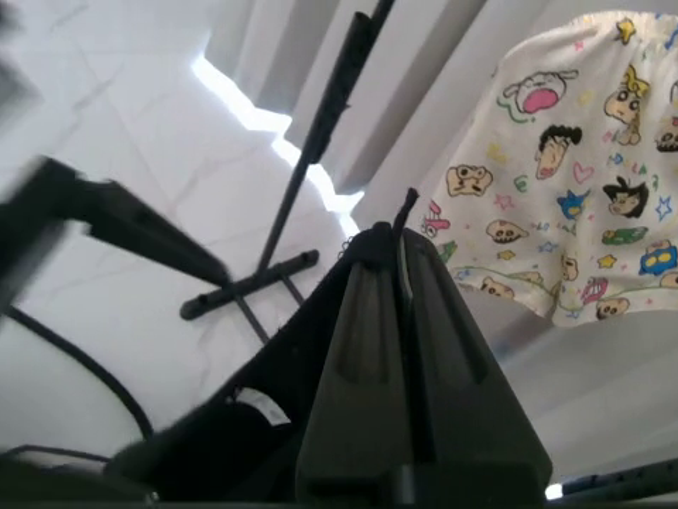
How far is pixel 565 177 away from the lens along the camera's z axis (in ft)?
1.62

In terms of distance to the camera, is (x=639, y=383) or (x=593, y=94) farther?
(x=639, y=383)

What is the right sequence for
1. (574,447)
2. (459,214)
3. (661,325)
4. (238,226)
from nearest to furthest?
1. (459,214)
2. (661,325)
3. (574,447)
4. (238,226)

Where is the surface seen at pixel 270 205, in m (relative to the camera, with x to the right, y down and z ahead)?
(-0.193, -0.140, 1.305)

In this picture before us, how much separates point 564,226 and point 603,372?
1.663 ft

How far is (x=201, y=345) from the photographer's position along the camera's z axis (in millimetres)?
1034

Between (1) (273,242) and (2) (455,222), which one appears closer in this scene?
(2) (455,222)

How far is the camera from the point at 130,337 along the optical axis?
3.282ft

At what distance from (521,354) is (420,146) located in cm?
53.5

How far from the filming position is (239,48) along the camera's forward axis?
1416 mm

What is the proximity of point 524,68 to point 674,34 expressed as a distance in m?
0.13

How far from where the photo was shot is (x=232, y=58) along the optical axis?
145.1cm

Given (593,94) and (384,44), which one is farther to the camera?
(384,44)

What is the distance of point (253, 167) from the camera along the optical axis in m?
1.36

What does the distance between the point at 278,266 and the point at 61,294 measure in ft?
1.60

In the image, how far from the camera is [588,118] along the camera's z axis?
453mm

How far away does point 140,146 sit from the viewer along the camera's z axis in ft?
4.19

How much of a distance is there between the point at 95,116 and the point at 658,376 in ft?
4.84

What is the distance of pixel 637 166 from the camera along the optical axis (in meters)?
0.47

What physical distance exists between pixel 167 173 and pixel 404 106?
66.0 centimetres

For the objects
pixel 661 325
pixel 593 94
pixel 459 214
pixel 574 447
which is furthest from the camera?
pixel 574 447

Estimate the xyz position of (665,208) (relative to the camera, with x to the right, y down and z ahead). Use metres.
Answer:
(0.368, -0.052, 0.498)

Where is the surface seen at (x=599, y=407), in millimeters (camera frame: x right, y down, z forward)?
(530, 311, 905)
